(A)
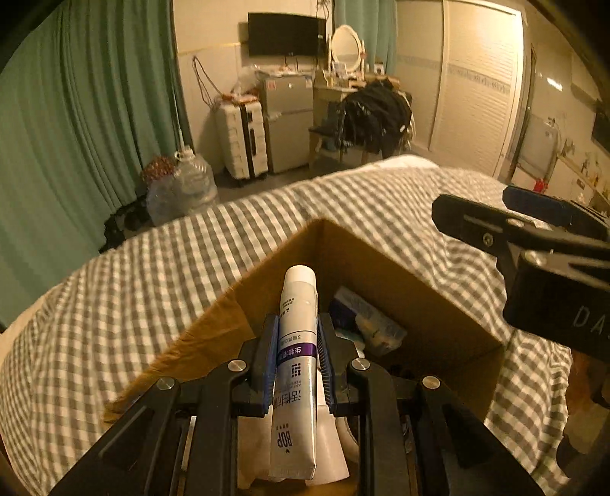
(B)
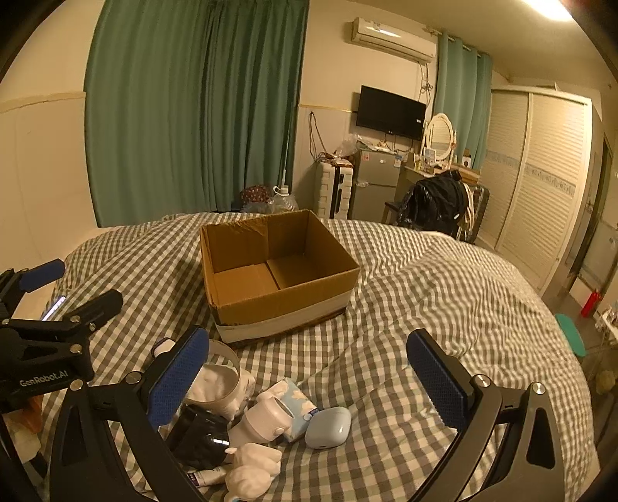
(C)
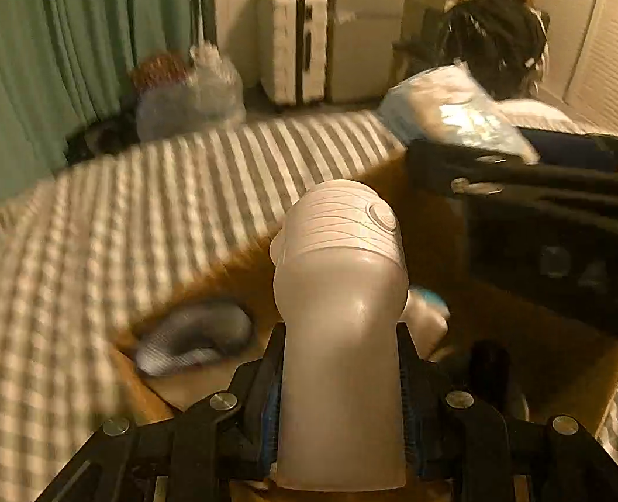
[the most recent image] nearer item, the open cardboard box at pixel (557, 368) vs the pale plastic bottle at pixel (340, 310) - the pale plastic bottle
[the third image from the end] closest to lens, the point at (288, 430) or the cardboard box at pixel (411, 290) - the point at (288, 430)
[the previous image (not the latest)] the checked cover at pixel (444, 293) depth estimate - 383mm
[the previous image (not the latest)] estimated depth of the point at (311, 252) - 486mm
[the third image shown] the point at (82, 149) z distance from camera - 1513mm
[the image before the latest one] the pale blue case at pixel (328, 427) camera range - 191mm
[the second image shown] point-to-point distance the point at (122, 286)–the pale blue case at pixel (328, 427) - 346mm
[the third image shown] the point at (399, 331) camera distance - 109mm
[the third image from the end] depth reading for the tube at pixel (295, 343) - 102mm
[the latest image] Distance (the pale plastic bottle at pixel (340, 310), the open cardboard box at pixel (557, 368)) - 194mm
